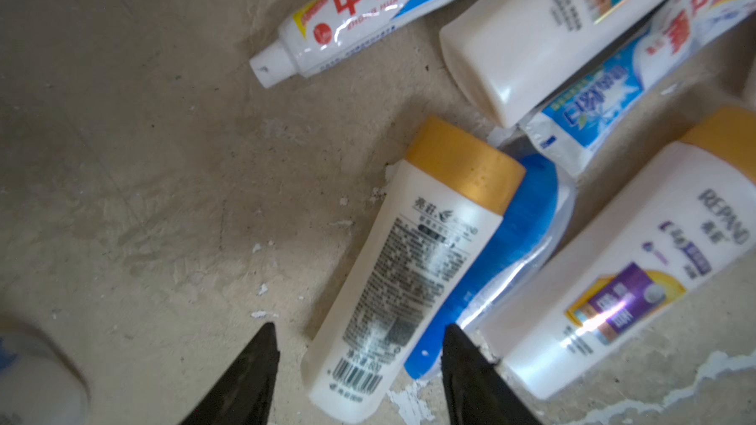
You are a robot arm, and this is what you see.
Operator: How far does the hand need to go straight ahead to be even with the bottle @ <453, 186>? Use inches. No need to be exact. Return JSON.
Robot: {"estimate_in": 1}
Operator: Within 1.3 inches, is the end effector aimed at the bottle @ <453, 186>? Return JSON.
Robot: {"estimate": false}
